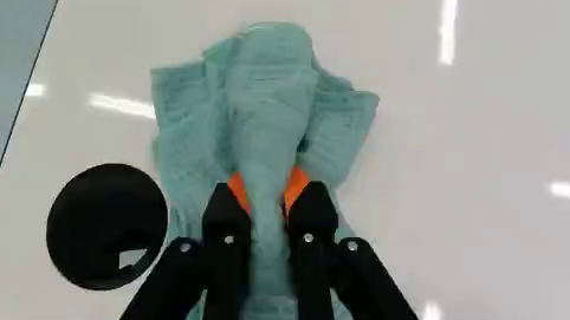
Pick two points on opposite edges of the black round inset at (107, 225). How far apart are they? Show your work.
Actual size ≈ 8.9 cm
Opposite edges: (107, 164), (107, 289)
Size in the image = 289 − 164 = 125 px
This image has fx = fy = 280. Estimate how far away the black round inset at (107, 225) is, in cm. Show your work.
Distance from the camera = focal length × actual size / size in the image = 280 × 8.9 / 125 = 19.9 cm
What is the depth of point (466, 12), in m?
0.246
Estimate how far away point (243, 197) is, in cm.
13.1
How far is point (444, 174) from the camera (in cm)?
21.5
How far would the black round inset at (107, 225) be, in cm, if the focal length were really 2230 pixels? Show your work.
Distance from the camera = focal length × actual size / size in the image = 2230 × 8.9 / 125 = 158.8 cm
